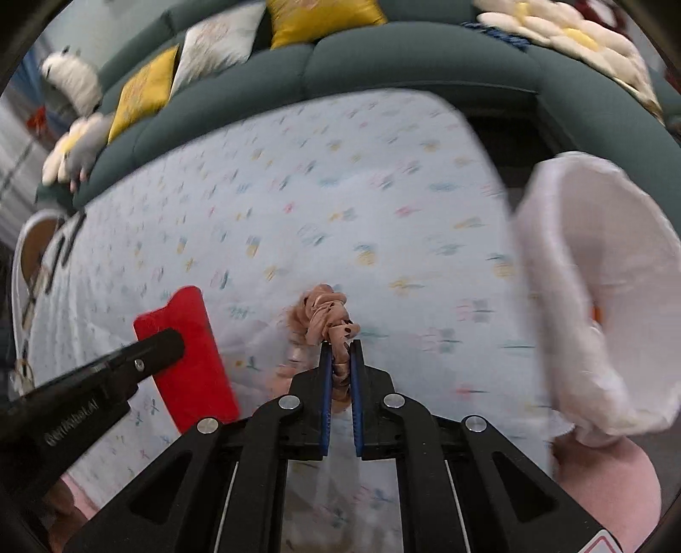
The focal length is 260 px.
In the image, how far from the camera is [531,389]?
0.402 feet

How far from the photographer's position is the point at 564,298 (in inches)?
4.38

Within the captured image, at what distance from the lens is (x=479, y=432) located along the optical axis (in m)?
0.061

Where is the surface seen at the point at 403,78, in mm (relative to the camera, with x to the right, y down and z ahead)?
(156, -534, 508)

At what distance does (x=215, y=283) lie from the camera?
207 mm

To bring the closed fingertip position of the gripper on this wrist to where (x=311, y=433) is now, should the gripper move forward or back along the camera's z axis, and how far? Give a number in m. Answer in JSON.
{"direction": "back", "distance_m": 0.061}

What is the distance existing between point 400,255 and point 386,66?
0.628m

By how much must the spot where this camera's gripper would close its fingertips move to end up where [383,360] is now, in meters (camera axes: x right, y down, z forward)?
(0.024, 0.008, 0.025)

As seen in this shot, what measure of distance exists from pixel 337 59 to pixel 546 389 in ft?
2.588

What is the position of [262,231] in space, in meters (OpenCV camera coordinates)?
(-0.069, -0.047, 0.217)

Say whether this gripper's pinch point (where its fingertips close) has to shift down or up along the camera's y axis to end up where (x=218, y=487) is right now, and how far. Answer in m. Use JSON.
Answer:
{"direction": "down", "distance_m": 0.020}

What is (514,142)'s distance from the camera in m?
0.754

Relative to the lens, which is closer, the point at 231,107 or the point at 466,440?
the point at 466,440

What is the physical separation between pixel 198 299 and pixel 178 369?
0.045 m

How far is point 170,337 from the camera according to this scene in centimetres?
11.9

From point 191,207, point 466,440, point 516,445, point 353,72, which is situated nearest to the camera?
point 466,440

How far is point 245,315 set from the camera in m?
0.187

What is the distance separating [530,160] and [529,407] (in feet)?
3.268

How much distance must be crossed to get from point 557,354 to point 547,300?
3.5 cm

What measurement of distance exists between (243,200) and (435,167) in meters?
0.185

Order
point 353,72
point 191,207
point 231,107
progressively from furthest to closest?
1. point 231,107
2. point 353,72
3. point 191,207

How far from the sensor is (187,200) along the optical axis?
27.1 cm

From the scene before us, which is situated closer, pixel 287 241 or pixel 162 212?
pixel 287 241

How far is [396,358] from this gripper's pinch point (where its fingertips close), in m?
0.040

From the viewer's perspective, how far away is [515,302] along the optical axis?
14.7 centimetres

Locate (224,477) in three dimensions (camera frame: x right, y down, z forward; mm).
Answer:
(-35, 57, 57)

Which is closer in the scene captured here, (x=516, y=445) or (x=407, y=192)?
(x=516, y=445)
